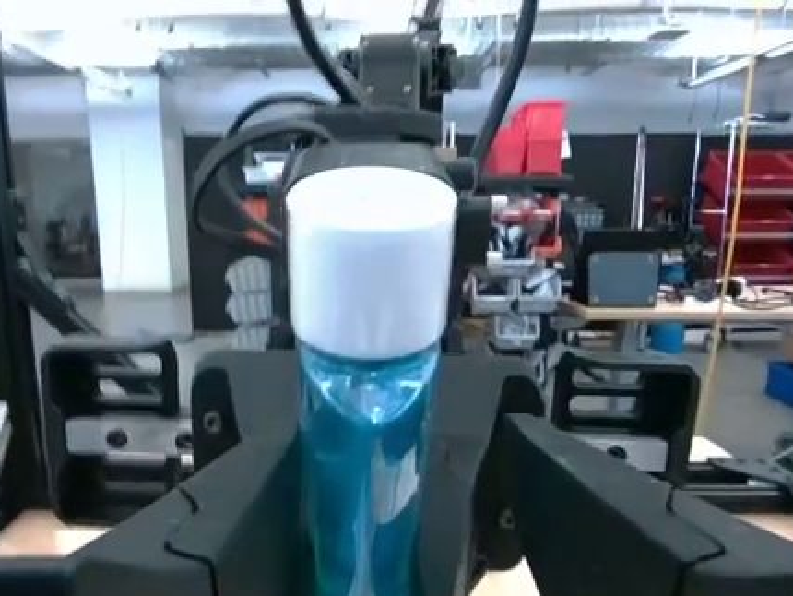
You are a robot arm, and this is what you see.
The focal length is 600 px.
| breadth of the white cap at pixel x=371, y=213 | 2.3 cm |
